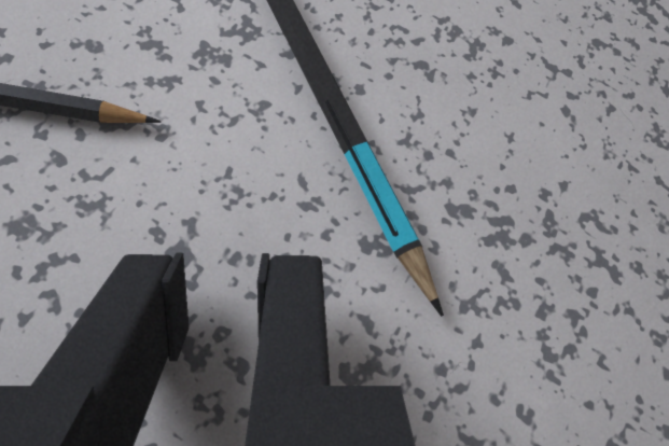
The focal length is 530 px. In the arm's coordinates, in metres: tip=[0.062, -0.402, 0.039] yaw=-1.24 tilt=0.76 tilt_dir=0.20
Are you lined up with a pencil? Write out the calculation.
Pencil: at (339, 117)
Spot straight below the gripper: (224, 299)
Error right in the picture: about 0.032 m
Error up in the picture: about 0.057 m
Picture right, in the arm's axes = (cos(yaw), sin(yaw)) = (cos(-1.24), sin(-1.24)) = (0.325, -0.946)
Picture up, in the arm's axes = (-sin(yaw), cos(yaw)) = (0.946, 0.325)
Move = error right * picture right + error up * picture up = 0.032 * (0.325, -0.946) + 0.057 * (0.946, 0.325) = (0.064, -0.012) m
Target = tip + move = (0.062, -0.402) + (0.064, -0.012) = (0.126, -0.414) m
Length of the move = sqrt(0.064^2 + (-0.012)^2) = 0.065 m
Lined up (within 0.02 m)? 0.065 >= 0.02, so no
